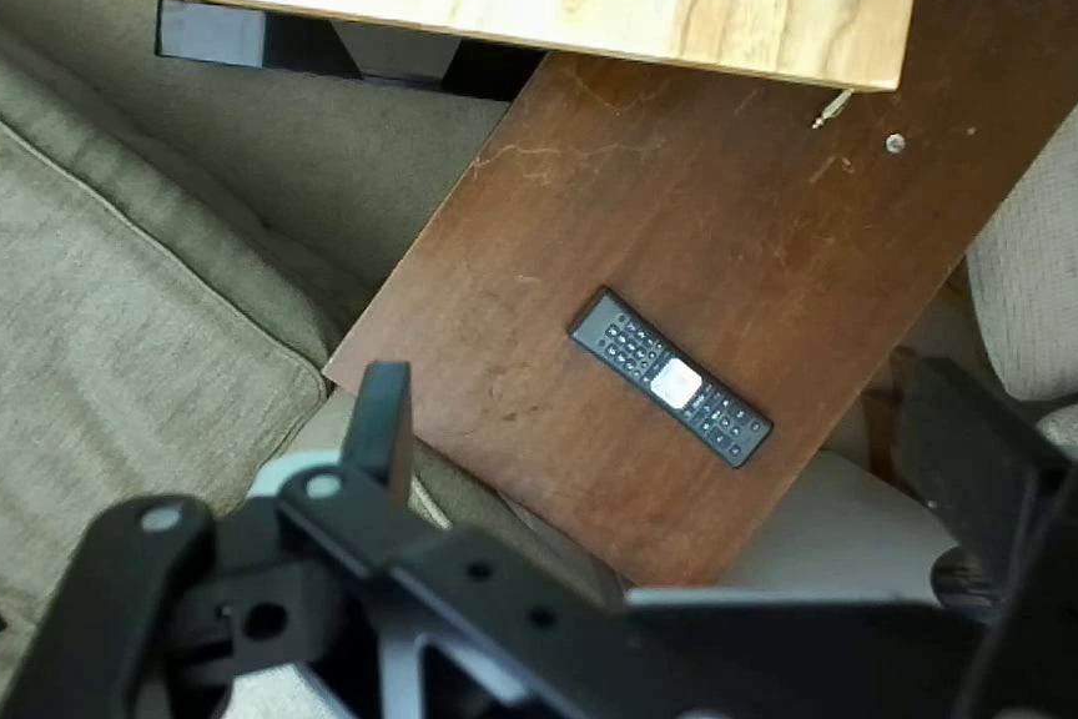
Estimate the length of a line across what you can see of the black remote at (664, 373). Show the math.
Actual size ≈ 18.6 cm
Opposite edges: (586, 311), (757, 447)
Size in pixels = √((757 − 586)² + (447 − 311)²) = 218 px
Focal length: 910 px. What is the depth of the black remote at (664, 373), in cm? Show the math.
Depth = focal length × actual size / size in pixels = 910 × 18.6 / 218 = 77.6 cm
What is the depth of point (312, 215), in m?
1.225
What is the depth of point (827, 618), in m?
0.093
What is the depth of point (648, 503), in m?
0.791
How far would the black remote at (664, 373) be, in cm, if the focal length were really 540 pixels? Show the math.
Depth = focal length × actual size / size in pixels = 540 × 18.6 / 218 = 46.1 cm
